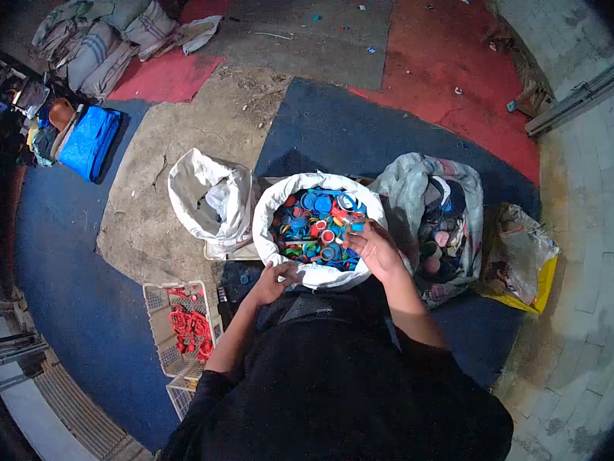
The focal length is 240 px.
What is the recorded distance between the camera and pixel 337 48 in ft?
5.224

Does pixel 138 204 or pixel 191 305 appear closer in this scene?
pixel 191 305

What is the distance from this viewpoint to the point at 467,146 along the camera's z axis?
1.443m

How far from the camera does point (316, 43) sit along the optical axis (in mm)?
1595

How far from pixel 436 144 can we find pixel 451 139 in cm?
16.1

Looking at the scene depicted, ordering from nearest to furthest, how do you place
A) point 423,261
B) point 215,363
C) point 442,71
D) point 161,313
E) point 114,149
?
point 215,363
point 423,261
point 161,313
point 114,149
point 442,71

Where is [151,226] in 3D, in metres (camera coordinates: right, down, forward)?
(-1.140, -0.032, 1.457)

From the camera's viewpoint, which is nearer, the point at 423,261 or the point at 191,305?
the point at 423,261

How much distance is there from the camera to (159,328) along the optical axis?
2.945ft

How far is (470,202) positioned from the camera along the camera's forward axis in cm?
74.6

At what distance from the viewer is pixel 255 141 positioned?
4.779 ft

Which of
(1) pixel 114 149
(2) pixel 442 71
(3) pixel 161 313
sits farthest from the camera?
(2) pixel 442 71

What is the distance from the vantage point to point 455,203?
2.587 ft

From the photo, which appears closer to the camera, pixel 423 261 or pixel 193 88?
pixel 423 261

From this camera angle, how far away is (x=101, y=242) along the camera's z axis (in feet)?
4.817

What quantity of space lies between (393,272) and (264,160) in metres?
1.227

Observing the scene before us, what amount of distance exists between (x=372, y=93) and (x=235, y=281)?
1.688m

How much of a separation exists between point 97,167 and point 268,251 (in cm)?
193.7

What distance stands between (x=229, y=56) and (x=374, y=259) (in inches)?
78.52

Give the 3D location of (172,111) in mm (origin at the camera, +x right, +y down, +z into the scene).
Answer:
(-1061, -940, 1467)

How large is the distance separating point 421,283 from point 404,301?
12.84 inches

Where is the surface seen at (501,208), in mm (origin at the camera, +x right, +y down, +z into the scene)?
(920, -107, 827)

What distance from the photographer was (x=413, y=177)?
2.327 ft
